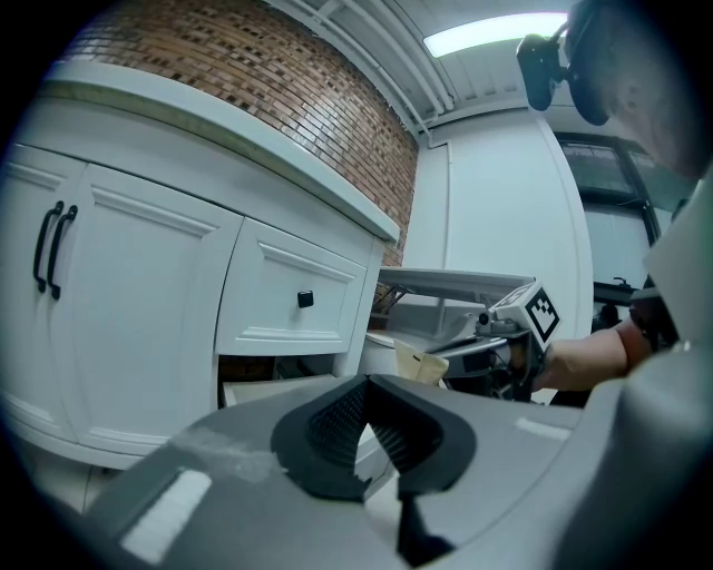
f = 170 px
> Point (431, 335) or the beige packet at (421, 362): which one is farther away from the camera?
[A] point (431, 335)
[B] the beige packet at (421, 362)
[A]
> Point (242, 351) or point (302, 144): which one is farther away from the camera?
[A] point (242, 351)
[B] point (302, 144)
[B]
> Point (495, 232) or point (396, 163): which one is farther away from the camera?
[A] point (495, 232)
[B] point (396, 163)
[B]
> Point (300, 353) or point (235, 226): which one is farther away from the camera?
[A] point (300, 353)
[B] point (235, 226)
[A]
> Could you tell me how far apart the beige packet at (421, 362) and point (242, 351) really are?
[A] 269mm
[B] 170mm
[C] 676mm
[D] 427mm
[A]
